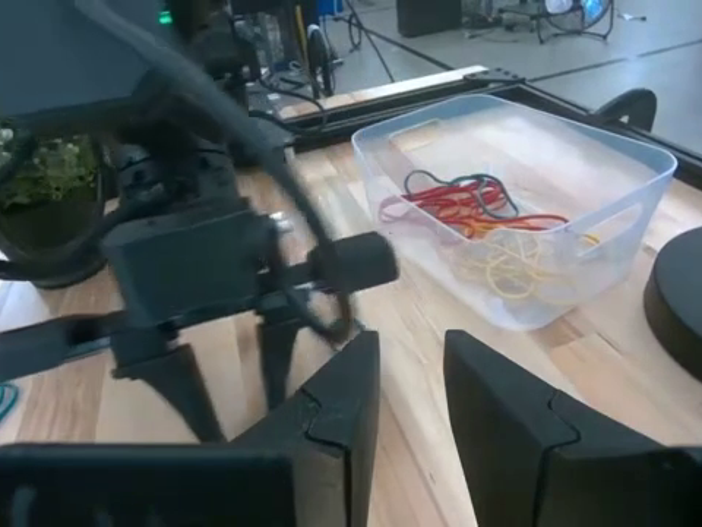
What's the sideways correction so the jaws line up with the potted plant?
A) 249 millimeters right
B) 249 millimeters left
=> B
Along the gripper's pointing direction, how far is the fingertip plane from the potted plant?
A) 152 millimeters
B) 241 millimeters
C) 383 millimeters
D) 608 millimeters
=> B
